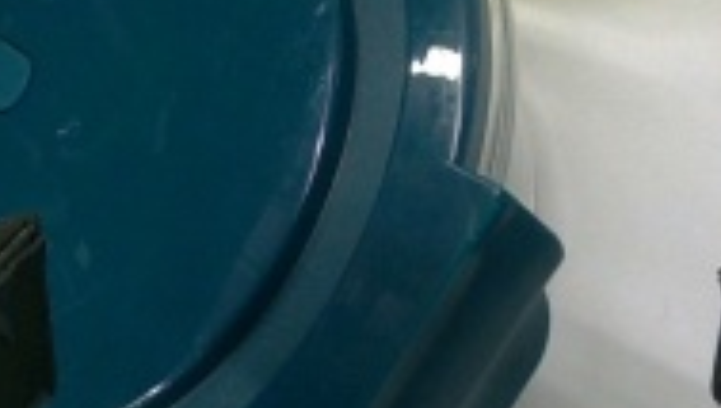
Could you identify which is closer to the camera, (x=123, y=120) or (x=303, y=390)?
(x=303, y=390)

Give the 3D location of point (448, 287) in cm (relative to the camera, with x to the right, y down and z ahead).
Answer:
(1.0, 1.0, 10.0)

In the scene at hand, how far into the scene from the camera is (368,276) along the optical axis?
0.346ft

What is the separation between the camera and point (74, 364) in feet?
0.37

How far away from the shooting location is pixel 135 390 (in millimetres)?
116

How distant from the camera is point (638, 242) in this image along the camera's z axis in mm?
157

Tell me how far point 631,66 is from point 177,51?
3.59 inches

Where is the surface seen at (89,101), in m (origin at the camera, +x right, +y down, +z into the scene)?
(-0.048, -0.018, 0.143)

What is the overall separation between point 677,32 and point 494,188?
8.7 centimetres

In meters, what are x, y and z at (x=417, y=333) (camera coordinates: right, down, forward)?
(0.007, 0.015, 0.100)

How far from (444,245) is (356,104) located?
0.03 m

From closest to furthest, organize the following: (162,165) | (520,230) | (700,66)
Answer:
1. (520,230)
2. (162,165)
3. (700,66)

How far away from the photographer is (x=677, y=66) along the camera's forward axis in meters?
0.17

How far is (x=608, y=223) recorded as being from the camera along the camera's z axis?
0.530 ft

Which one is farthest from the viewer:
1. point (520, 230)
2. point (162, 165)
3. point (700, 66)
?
point (700, 66)

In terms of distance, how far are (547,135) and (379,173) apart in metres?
0.07

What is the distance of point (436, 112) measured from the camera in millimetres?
108

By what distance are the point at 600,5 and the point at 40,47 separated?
115mm

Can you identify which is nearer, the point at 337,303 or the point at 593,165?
the point at 337,303

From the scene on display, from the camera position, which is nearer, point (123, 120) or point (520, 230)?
point (520, 230)

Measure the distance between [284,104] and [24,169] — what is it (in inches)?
2.17

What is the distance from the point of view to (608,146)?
0.547 feet

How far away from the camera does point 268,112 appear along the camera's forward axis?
0.398 ft
